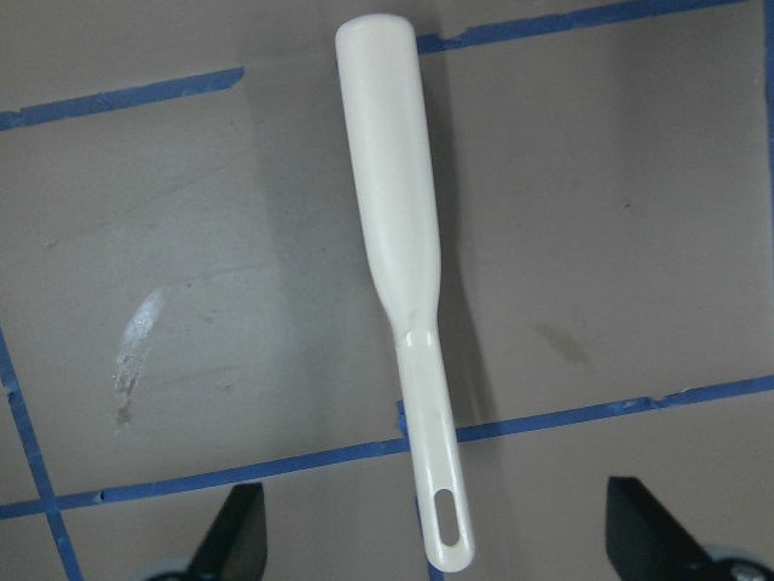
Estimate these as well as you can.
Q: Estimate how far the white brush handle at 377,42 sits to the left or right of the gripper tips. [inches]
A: Left: 0.7 in.
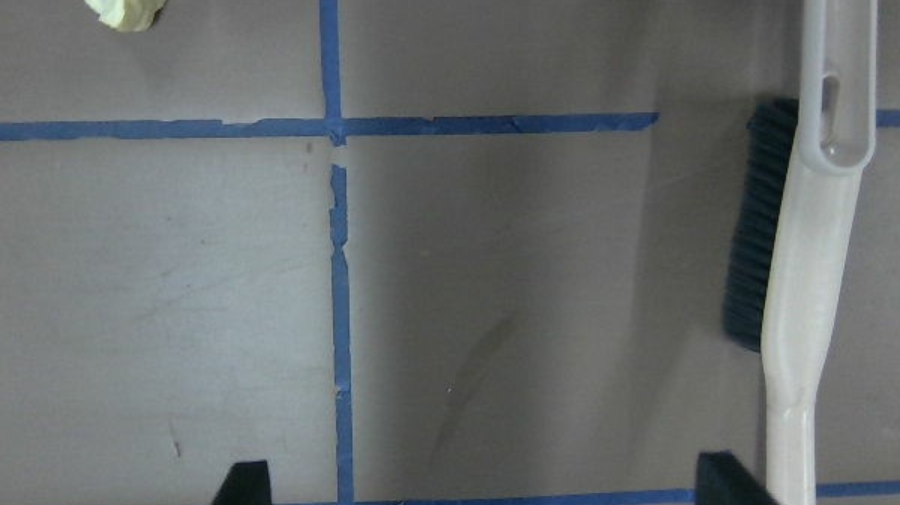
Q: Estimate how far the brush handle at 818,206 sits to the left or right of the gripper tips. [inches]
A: Right: 7.7 in.
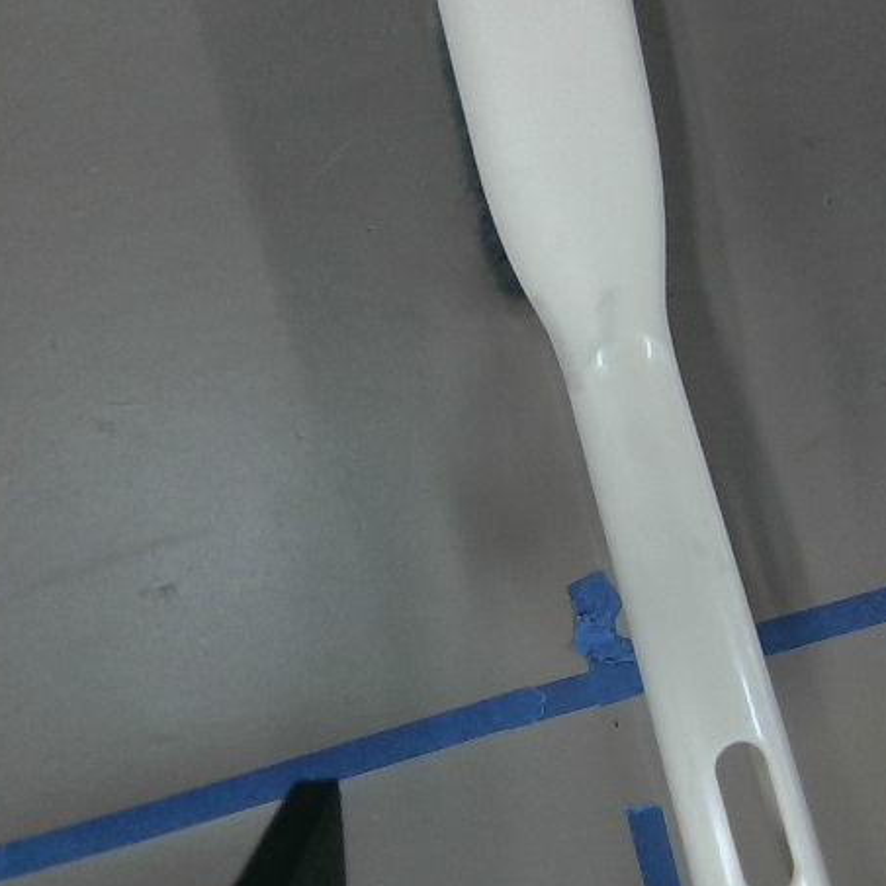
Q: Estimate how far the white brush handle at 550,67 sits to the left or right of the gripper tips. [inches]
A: Left: 0.4 in.
